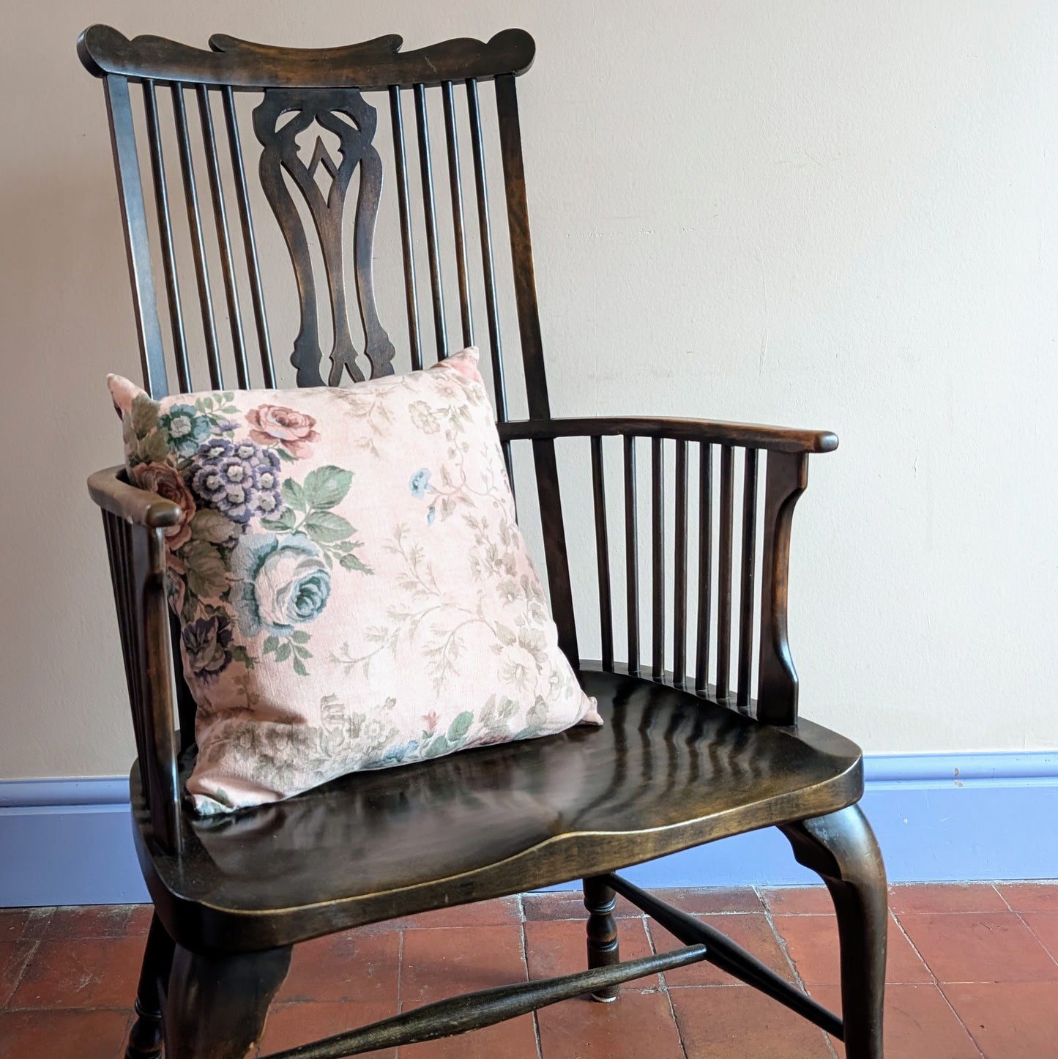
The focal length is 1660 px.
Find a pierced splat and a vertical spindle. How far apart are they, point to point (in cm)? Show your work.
Pierced splat: at (325, 220), depth ~ 174.6 cm
Vertical spindle: at (166, 235), depth ~ 168.9 cm
Difference across the image ~ 15.7 cm
Depth difference = 174.6 - 168.9 = 5.7 cm
Straight-line distance = sqrt(difference across the image**2 + depth difference**2) = sqrt(15.7**2 + 5.7**2) = 16.7 cm
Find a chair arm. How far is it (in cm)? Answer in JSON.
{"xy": [675, 432], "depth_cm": 163.5}
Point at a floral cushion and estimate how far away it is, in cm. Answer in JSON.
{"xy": [345, 577], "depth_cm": 147.9}
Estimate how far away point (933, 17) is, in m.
1.989
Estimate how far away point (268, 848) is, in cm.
136.7
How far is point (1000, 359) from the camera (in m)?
2.077
